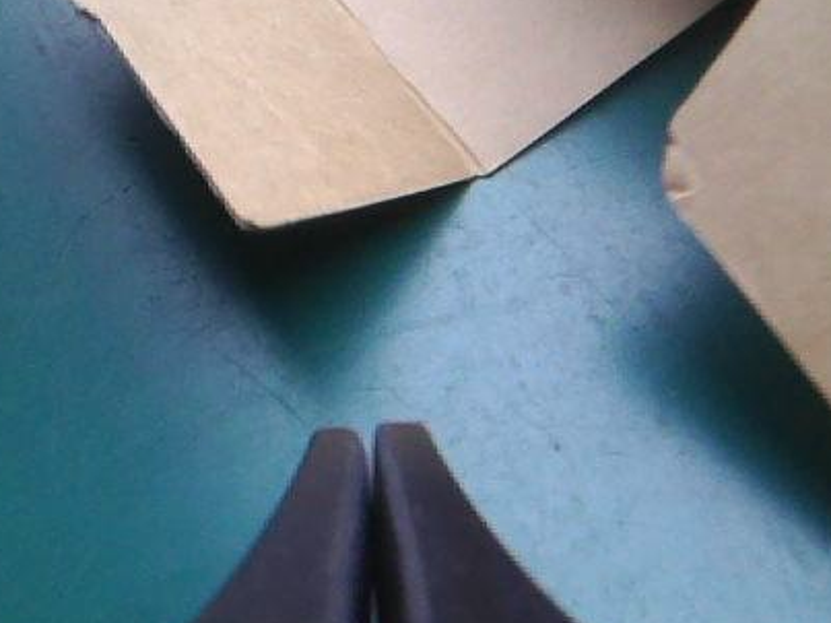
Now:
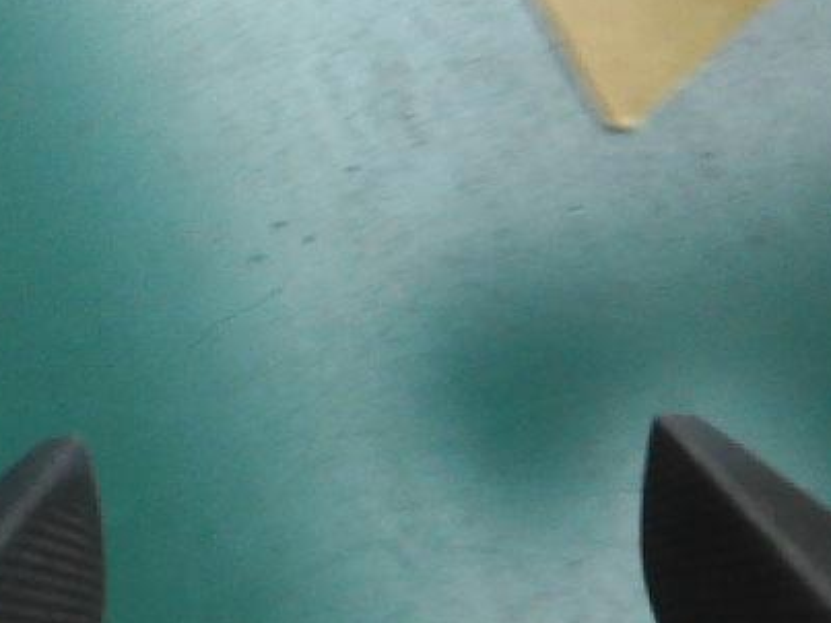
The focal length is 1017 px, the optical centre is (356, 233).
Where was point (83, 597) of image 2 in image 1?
on the gripper
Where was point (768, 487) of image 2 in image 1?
on the gripper
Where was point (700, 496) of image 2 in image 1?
on the gripper
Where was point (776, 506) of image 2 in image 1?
on the gripper
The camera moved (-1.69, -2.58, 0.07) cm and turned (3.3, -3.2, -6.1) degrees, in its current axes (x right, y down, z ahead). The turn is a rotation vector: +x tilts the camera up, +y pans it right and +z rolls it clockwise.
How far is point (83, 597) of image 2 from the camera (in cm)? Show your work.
Same point in image 1: it moves with the camera, so can't triangulate
Depth by eye ≈ 11.2 cm
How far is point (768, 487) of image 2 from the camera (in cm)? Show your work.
Same point in image 1: it moves with the camera, so can't triangulate
Depth by eye ≈ 9.8 cm
